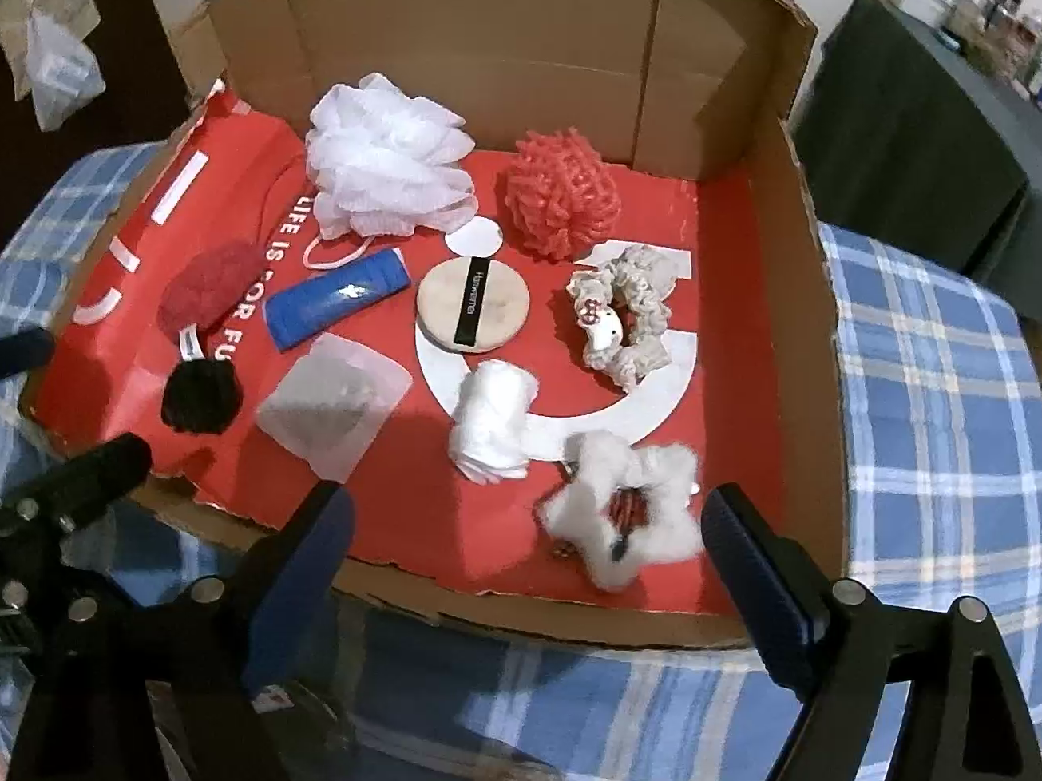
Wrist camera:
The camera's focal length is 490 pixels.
1. To avoid crossing, the arm entering from the image's right edge should take which object, the blue tube or the white furry star-shaped scrunchie?
The white furry star-shaped scrunchie.
2. To stop the white furry star-shaped scrunchie from being pushed sideways into the blue tube, which side of the white furry star-shaped scrunchie should a stopper go on, left or right, as the camera sees it?
Left.
